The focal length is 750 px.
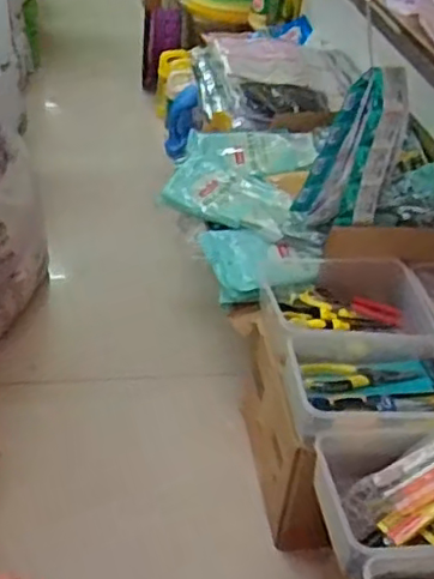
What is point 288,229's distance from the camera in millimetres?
1386

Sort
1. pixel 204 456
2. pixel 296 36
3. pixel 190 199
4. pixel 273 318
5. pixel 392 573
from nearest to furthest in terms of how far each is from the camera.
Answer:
pixel 392 573, pixel 273 318, pixel 204 456, pixel 190 199, pixel 296 36

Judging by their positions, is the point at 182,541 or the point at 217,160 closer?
the point at 182,541

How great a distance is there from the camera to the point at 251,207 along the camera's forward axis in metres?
1.412

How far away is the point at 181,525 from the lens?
1260 mm

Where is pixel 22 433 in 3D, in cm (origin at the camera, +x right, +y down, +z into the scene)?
(-33.9, 24.8, 131.6)

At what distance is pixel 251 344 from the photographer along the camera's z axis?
1.301 meters

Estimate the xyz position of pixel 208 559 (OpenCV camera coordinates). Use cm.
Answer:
(-1.6, 42.6, 123.7)

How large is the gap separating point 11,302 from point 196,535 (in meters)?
0.546

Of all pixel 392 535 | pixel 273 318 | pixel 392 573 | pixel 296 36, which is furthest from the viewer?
pixel 296 36

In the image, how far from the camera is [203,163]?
1.540 metres

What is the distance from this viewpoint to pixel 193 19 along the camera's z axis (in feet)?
8.007

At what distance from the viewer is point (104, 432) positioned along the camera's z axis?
132.0 centimetres

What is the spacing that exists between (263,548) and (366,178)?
61.5cm

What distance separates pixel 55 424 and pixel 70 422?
0.082ft

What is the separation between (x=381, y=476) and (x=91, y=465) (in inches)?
20.44

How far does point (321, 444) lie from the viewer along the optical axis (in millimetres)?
1009

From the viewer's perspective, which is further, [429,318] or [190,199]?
[190,199]

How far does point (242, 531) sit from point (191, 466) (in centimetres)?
13.5

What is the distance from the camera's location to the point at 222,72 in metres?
1.748

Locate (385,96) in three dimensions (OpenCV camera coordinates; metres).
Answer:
(0.269, -0.309, 1.187)

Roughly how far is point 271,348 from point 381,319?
0.237 metres

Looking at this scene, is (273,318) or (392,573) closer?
(392,573)
